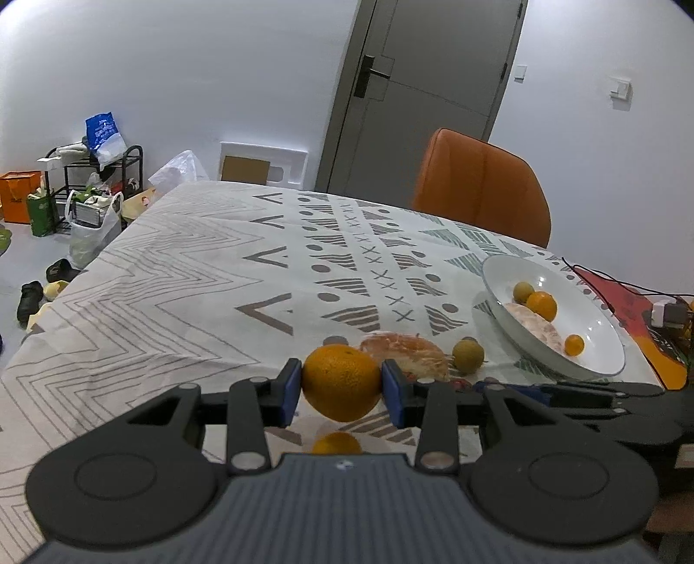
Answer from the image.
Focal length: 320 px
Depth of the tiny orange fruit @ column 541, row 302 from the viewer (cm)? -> 30.7
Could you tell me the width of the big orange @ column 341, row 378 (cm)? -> 3.5
